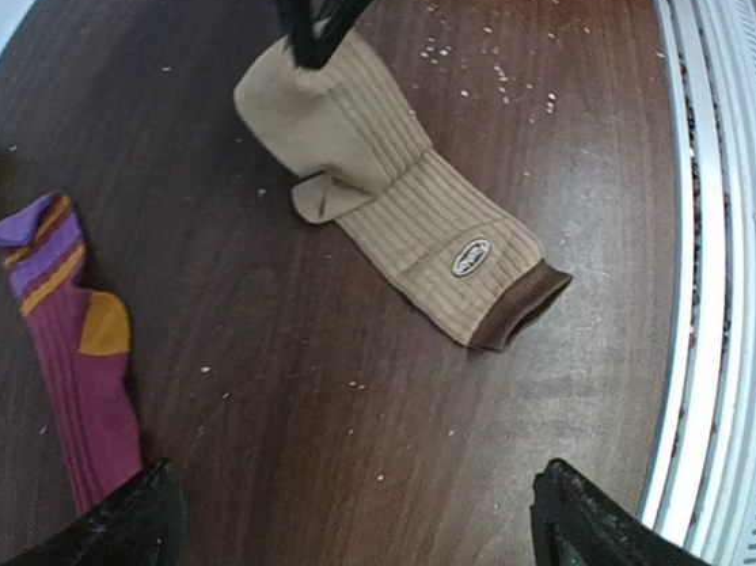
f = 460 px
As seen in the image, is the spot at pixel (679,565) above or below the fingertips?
below
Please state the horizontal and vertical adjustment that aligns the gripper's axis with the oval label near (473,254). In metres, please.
0.070 metres right, 0.026 metres down
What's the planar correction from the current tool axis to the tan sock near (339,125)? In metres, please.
0.010 metres left, 0.051 metres up
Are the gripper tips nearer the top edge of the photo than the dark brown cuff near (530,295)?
no
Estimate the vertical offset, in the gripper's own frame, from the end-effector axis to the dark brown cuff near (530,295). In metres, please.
0.043 metres down
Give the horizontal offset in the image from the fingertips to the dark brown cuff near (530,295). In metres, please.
0.103 metres right
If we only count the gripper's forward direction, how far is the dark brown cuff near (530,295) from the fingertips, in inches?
6.5 inches
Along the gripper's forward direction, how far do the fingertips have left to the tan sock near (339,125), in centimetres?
18.3 centimetres
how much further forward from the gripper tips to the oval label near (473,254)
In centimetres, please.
18.6 centimetres
